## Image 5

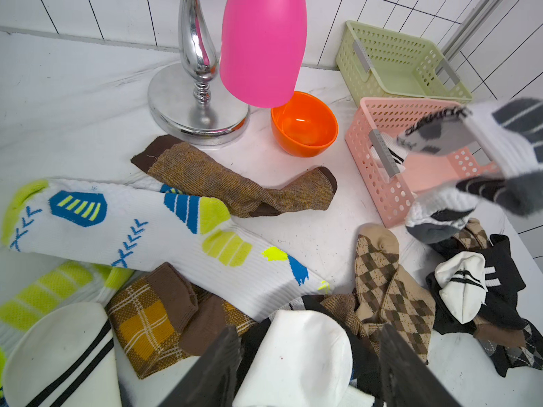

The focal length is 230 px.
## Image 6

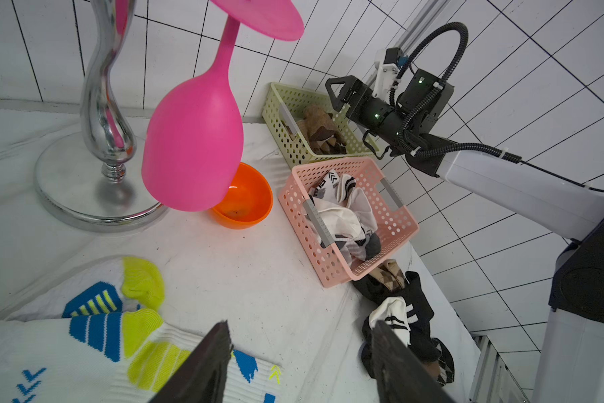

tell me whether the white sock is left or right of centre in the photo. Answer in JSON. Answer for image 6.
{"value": "left"}
